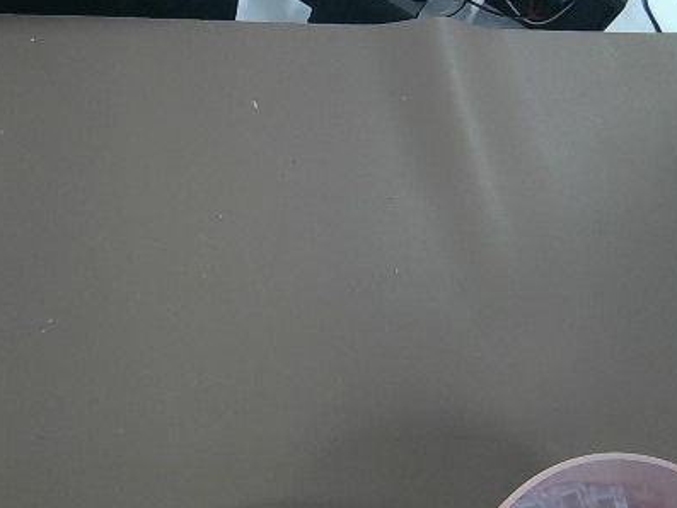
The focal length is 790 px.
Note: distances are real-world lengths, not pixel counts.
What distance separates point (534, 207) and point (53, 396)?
0.357m

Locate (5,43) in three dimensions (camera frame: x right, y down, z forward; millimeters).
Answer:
(-231, -146, 548)

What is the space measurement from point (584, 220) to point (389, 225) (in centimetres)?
15.1

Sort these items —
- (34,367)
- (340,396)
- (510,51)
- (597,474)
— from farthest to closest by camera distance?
(510,51) → (340,396) → (34,367) → (597,474)

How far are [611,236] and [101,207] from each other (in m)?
0.366

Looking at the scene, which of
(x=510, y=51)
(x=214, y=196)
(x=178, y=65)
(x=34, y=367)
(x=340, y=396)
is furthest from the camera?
(x=510, y=51)

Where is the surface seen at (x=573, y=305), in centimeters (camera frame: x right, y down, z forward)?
(16.5, 3.7, 56.2)

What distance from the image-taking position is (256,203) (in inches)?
21.24

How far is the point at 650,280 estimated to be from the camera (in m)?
0.585

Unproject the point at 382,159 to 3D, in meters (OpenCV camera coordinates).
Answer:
(0.032, -0.069, 0.578)

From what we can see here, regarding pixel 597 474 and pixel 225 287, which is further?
pixel 225 287

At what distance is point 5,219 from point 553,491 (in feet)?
1.187

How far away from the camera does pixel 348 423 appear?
1.605 feet

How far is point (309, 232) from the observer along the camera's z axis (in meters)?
0.539

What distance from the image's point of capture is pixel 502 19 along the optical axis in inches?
30.81

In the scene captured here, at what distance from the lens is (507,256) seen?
56.6 cm

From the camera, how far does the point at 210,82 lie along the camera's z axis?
1.878ft

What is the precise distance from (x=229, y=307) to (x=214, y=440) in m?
0.085

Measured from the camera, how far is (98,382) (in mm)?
465

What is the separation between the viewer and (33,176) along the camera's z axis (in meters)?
0.511

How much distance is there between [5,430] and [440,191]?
0.328 meters

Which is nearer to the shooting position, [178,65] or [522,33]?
[178,65]

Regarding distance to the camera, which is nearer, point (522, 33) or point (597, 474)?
point (597, 474)
